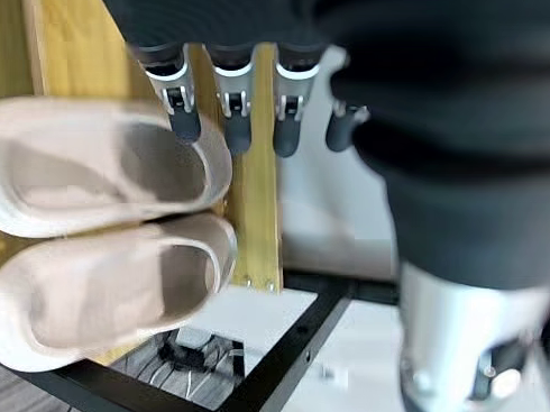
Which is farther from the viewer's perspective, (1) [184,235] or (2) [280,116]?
(1) [184,235]

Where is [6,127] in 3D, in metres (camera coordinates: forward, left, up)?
(0.211, 0.158, 0.046)

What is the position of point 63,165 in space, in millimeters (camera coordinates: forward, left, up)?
(245, 145, 28)

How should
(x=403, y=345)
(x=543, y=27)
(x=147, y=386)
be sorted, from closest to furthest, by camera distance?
(x=543, y=27) < (x=403, y=345) < (x=147, y=386)

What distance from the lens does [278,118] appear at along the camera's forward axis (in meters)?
0.15

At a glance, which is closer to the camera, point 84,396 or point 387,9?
point 387,9

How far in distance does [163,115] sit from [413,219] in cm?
27.7

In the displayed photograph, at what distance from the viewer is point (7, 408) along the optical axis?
2.013 ft

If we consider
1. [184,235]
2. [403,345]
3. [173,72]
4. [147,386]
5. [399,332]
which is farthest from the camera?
[399,332]

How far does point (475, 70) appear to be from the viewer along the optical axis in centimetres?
3.8

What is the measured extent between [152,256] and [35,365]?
109 millimetres

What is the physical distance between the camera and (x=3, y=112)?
211mm

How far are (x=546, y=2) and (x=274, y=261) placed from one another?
38.6 centimetres

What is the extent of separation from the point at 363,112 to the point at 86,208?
0.713 feet

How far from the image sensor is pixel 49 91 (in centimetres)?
26.0

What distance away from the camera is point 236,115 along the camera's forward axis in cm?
17.0

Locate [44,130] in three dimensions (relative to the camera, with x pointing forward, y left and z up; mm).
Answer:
(229, 147, 48)

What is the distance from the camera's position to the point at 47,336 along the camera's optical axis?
24.1 cm

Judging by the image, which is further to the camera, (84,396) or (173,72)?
(84,396)

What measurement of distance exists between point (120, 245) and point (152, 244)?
27mm

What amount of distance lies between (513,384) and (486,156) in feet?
0.12

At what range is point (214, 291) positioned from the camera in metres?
0.30

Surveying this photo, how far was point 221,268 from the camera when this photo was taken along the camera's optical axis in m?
0.31
